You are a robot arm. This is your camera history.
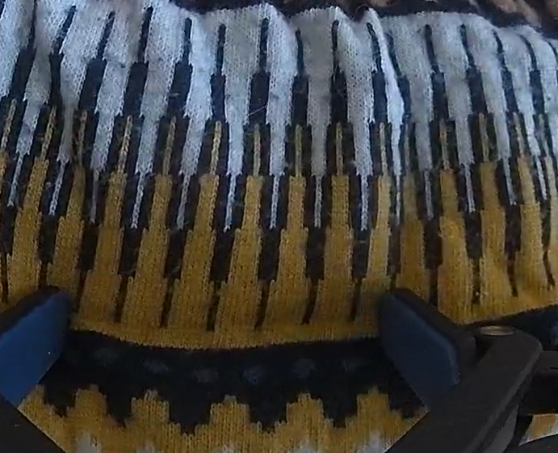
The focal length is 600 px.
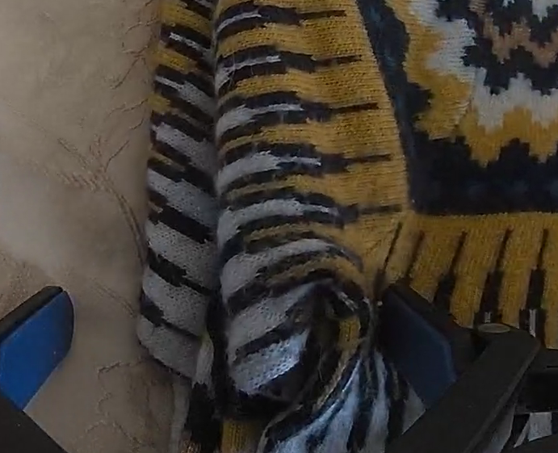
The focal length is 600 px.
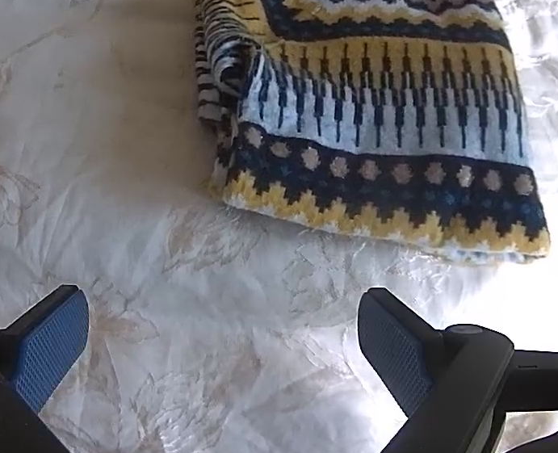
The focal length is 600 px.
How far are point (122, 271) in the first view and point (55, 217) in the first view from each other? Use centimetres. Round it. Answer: 2
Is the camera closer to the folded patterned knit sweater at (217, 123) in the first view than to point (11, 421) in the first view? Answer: No
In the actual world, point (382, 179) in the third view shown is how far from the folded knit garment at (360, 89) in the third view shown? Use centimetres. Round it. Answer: 6
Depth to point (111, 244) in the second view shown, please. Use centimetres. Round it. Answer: 14
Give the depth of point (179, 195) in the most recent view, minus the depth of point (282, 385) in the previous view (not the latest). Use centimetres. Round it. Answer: 18
